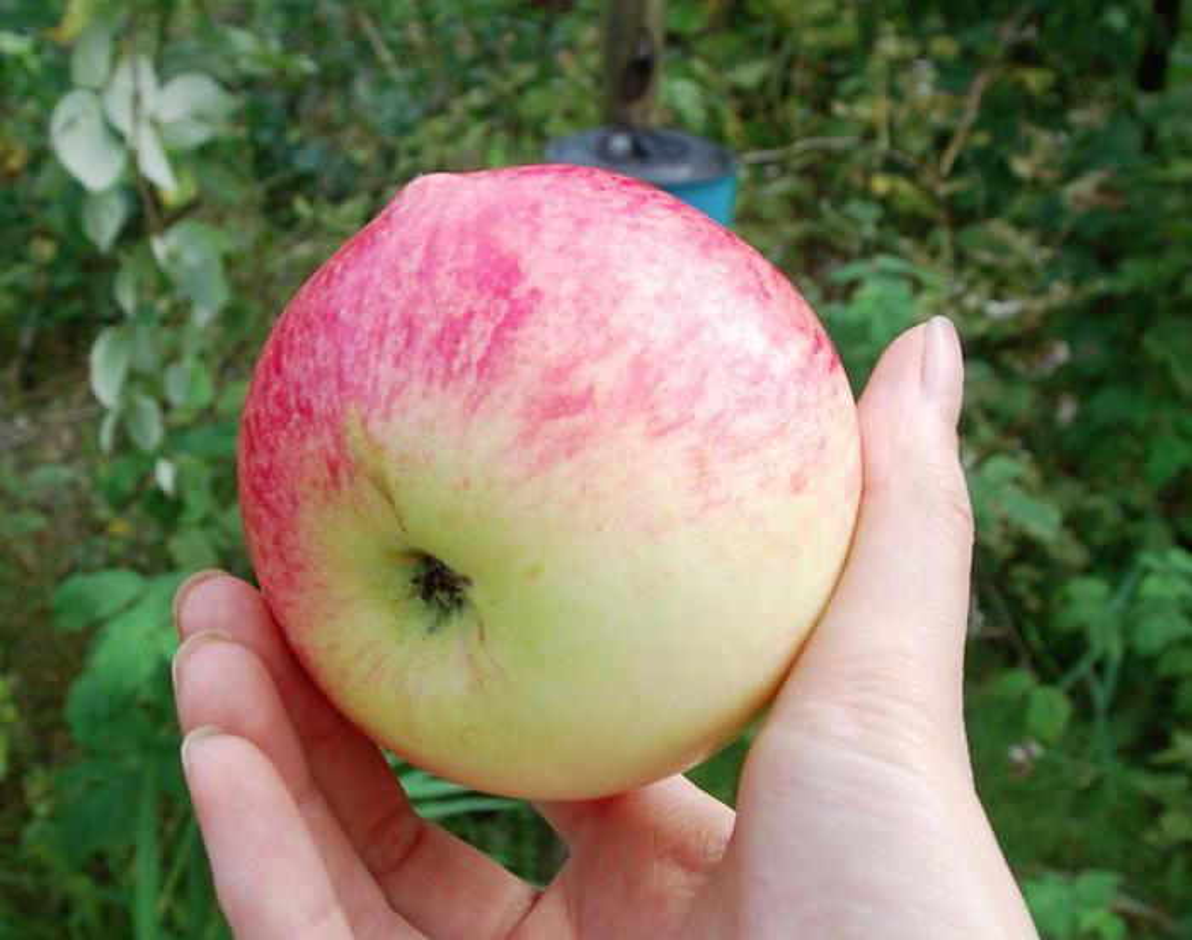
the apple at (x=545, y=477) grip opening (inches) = 3.6
